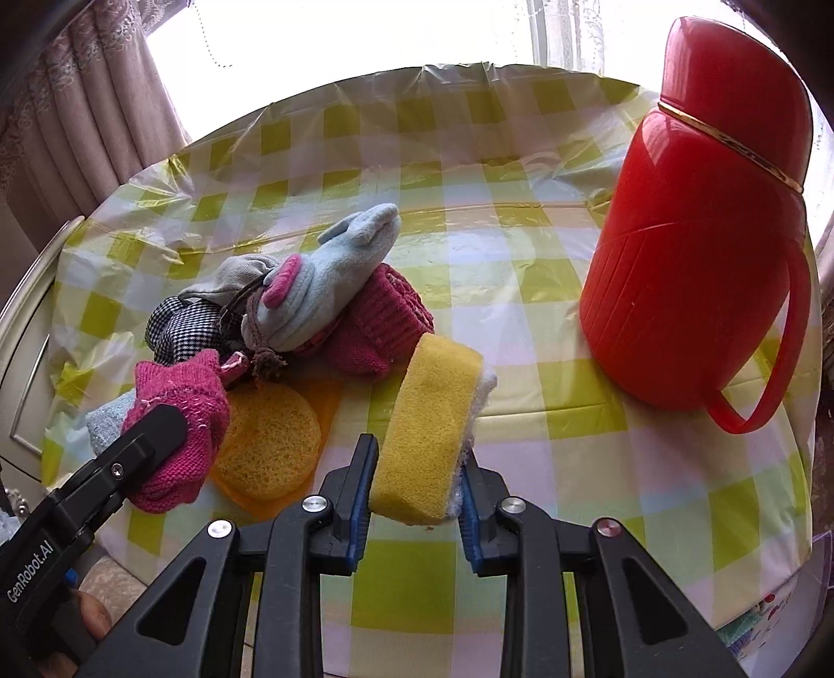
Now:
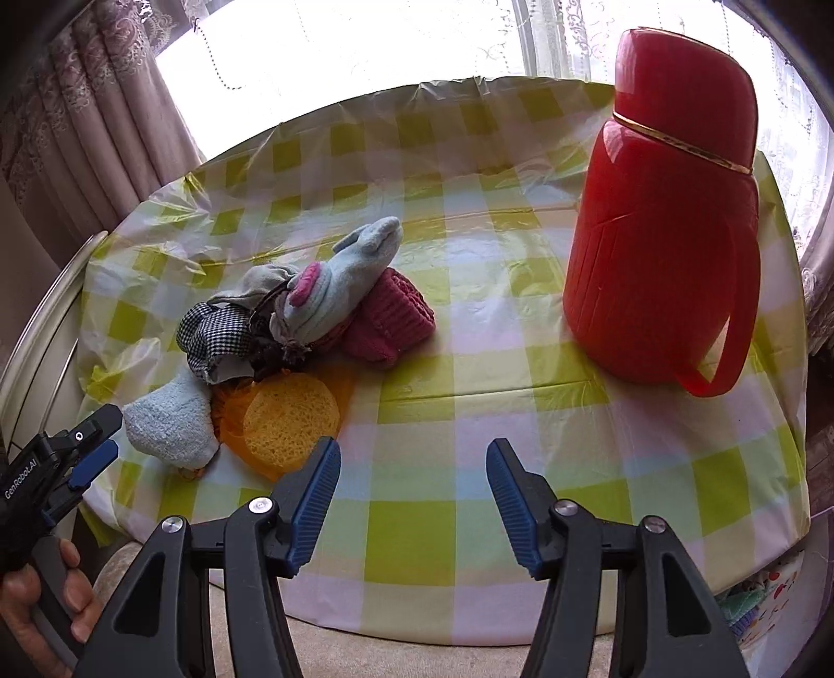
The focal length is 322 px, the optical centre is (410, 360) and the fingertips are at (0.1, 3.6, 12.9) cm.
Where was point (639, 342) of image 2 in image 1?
[669, 366]
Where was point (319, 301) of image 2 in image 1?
[299, 303]
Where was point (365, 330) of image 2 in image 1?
[352, 338]
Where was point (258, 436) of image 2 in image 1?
[229, 457]
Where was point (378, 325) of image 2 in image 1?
[368, 331]
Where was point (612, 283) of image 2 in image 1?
[646, 298]
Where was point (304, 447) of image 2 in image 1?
[280, 474]
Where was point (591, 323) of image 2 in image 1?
[617, 341]
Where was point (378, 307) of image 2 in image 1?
[369, 311]
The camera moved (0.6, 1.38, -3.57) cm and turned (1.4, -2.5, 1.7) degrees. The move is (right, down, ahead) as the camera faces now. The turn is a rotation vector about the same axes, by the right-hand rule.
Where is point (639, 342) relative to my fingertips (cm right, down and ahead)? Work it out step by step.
Same point in image 1: (669, 366)
Lens distortion: too large to triangulate
Estimated depth ≈ 16.6 cm
Right of the camera ≈ 14.5 cm
Down from the camera ≈ -1.2 cm
From the fingertips = (right, down, depth) − fingertips = (14.5, -1.2, 16.6) − (0.1, 3.6, 12.9) = (14.4, -4.8, 3.7) cm
Would the fingertips close on that exact spot? no
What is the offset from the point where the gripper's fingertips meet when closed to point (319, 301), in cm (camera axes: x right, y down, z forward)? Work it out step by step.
Same point in image 1: (299, 303)
Lens distortion: small
With the camera's turn undone = (299, 303) rotated by (-1.4, 2.5, -1.7) degrees = (313, 315)
Shift in y = 315 − 301 = 14 px
Pixels from centre = 315 − 360 = -45 px
Depth = (focal length × move down − pixels from centre × move ahead) / shift = (322 × 1.38 − (-45) × (-3.57)) / 14 = (444.36 − 160.65) / 14 = 283.71 / 14 = 20.3 cm
Right of the camera ≈ -6.0 cm
Down from the camera ≈ -3.9 cm
From the fingertips = (right, down, depth) − fingertips = (-6.0, -3.9, 20.3) − (0.1, 3.6, 12.9) = (-6.1, -7.5, 7.4) cm
Would the fingertips close on that exact spot? no
